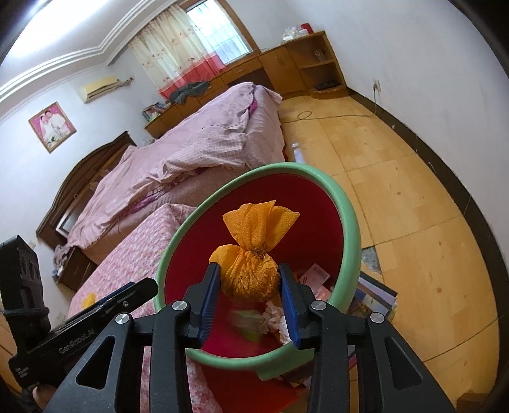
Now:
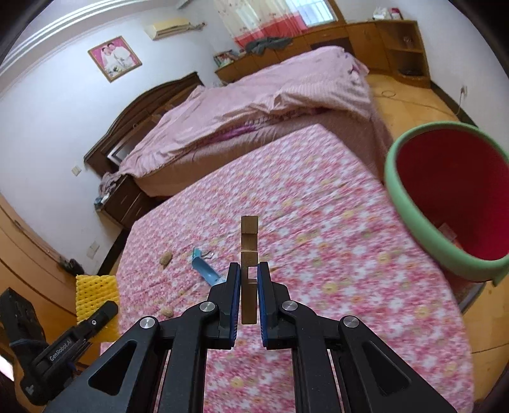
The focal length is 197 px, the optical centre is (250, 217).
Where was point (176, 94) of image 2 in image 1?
[110, 158]
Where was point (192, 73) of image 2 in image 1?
[122, 134]
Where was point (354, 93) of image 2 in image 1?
[225, 145]
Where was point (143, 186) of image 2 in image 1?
[90, 256]
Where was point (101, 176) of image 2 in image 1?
[53, 249]
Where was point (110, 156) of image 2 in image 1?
[58, 229]
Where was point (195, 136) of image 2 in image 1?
[116, 209]
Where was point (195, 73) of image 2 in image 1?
[125, 133]
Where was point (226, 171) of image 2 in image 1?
[109, 258]
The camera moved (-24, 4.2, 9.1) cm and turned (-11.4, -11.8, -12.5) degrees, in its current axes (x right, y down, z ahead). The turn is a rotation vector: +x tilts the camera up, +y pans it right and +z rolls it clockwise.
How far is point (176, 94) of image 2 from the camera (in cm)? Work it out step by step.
Match in image 1: (110, 158)
Lens distortion: too large to triangulate
Depth by eye ≈ 216.8 cm
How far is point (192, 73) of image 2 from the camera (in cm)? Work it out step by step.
Match in image 1: (122, 134)
Lens distortion: too large to triangulate
Depth by eye ≈ 230.7 cm
